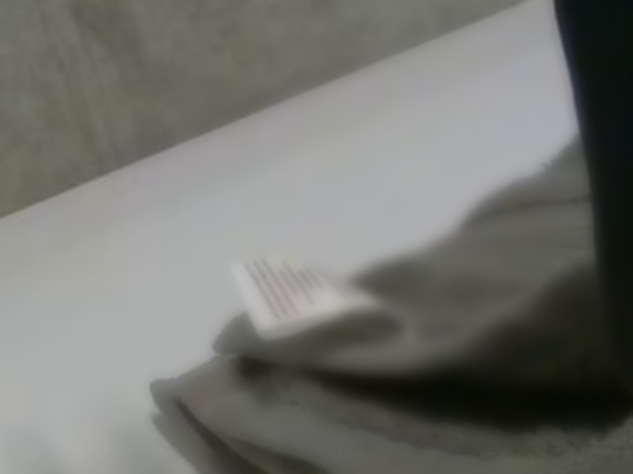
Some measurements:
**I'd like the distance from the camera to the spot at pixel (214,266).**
around 45.7 cm

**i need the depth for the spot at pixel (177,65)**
around 71.9 cm

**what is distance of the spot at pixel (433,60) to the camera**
around 74.7 cm

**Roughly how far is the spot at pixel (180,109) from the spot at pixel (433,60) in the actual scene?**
around 19.5 cm

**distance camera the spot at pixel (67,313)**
around 45.3 cm

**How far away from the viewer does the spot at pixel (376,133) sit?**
around 59.7 cm

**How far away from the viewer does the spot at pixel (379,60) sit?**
around 80.4 cm

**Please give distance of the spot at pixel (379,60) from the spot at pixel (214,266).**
around 39.4 cm

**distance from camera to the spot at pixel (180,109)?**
around 72.6 cm

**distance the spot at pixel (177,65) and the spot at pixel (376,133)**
around 19.8 cm

